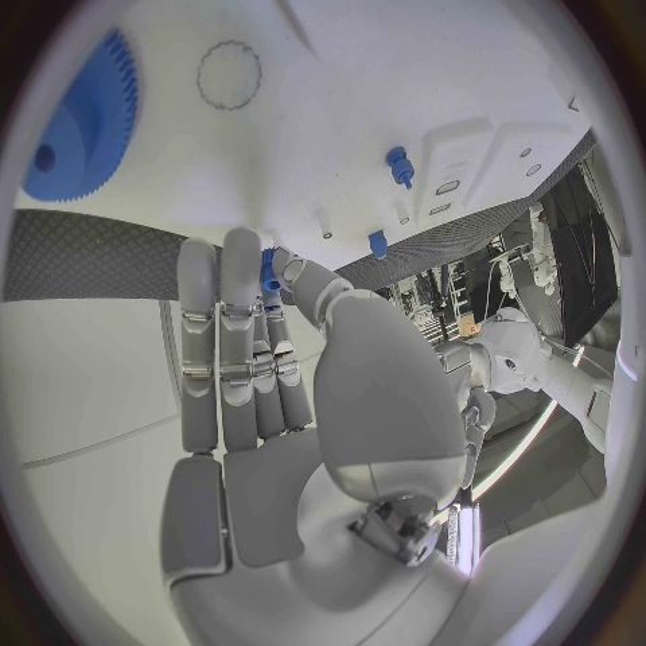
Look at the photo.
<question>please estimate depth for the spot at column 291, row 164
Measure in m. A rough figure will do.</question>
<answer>0.09 m</answer>
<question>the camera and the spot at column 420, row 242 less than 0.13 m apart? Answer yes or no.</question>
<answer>no</answer>
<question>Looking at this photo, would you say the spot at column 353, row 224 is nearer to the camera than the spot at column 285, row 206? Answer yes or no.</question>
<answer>no</answer>
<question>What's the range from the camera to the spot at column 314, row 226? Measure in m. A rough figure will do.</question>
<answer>0.16 m</answer>
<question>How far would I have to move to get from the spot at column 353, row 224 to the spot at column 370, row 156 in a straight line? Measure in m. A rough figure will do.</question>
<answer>0.08 m</answer>
